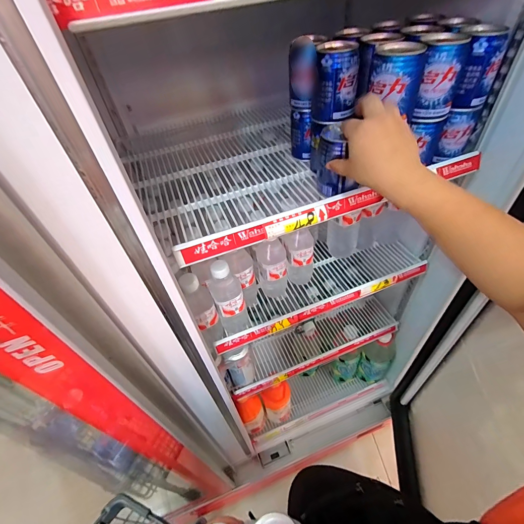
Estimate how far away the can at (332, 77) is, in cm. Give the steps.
Opposite edges: (339, 40), (332, 123)
Real size ≈ 11.9 cm
Size in the image = sqrt((339 - 332)^2 + (123 - 40)^2) = 83 px
Focal length ≈ 300 px
Depth = focal length * real size / size in the image = 300 * 11.9 / 83 = 43.0 cm
